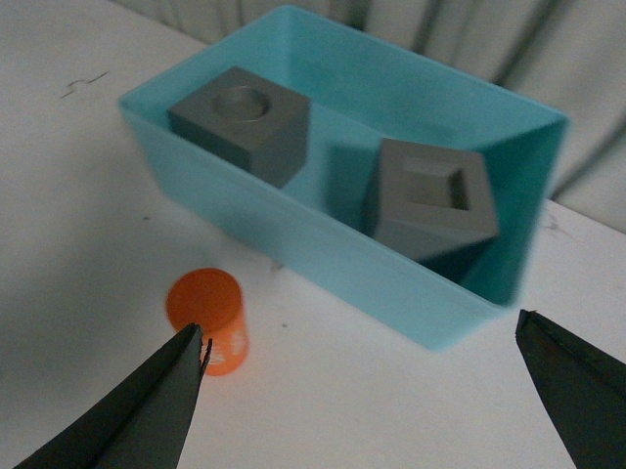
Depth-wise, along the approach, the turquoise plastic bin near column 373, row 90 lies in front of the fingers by 380mm.
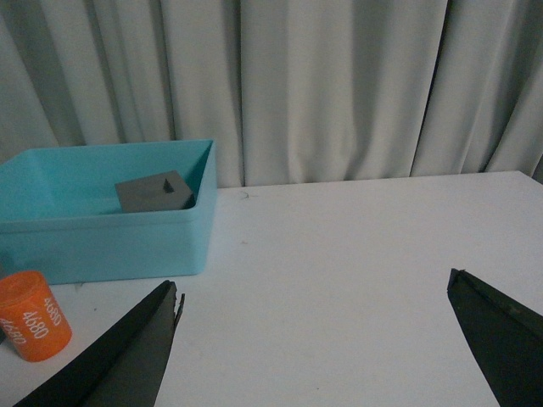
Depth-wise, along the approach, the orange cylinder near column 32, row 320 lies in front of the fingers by 137mm.
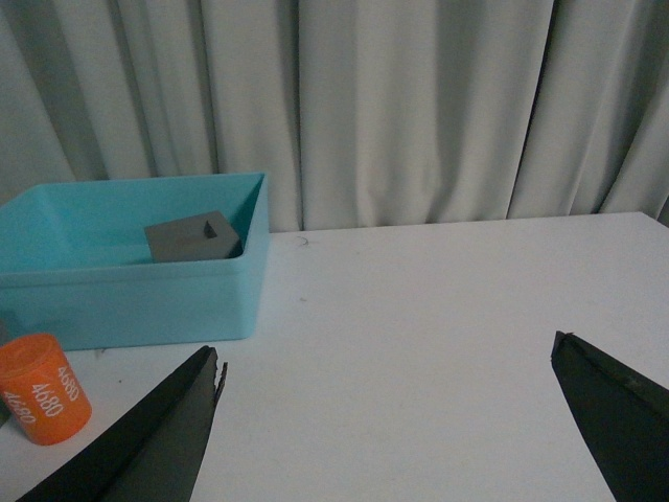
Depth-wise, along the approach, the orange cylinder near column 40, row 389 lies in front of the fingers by 138mm.
